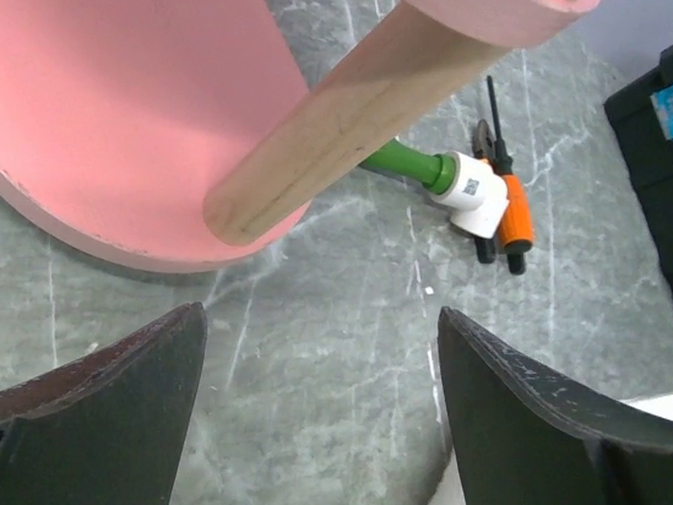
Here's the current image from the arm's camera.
Work out how far the surface at <565, 303> is from the camera's viewpoint. -> 47.0 cm
Work out how far the surface at <650, 281> is from the camera's viewpoint. -> 61.2 cm
Work out how far the surface at <402, 38> is from the camera's viewpoint. -> 14.6 cm
Work out how far the surface at <155, 99> is from the camera's viewpoint. -> 24.5 cm
